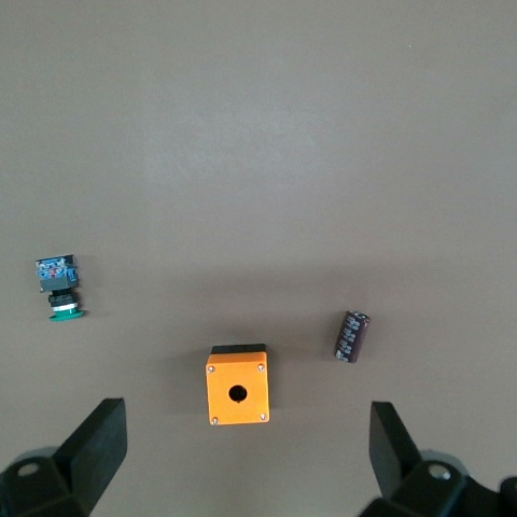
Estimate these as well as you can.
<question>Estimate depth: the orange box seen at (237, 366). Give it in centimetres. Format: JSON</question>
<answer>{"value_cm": 49.4}</answer>
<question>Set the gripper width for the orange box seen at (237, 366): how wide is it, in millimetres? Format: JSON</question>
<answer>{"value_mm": 72}</answer>
